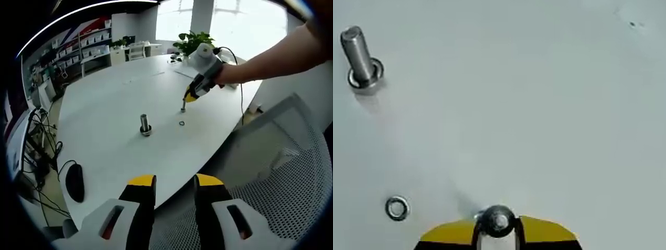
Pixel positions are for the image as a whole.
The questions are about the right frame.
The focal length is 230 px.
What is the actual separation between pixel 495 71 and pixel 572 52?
106 mm

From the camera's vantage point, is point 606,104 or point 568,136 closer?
point 568,136

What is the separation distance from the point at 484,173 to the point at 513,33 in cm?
16.9

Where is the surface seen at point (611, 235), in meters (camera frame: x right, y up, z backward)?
(0.103, -0.101, -0.180)

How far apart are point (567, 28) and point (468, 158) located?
0.224m

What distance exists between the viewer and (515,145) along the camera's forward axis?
0.201 meters

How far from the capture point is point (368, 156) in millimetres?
170

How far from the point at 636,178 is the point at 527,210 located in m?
0.126

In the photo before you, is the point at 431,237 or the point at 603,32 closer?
the point at 431,237

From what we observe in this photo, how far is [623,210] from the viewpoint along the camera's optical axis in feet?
0.632

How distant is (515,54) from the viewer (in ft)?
0.812

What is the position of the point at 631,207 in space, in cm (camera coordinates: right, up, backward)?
(13.1, -8.2, -19.6)

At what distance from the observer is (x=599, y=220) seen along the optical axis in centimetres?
18.5

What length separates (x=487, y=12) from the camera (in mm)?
272

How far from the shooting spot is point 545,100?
0.228 meters

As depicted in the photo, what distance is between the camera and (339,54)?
0.673ft

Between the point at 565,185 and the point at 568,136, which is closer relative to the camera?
the point at 565,185
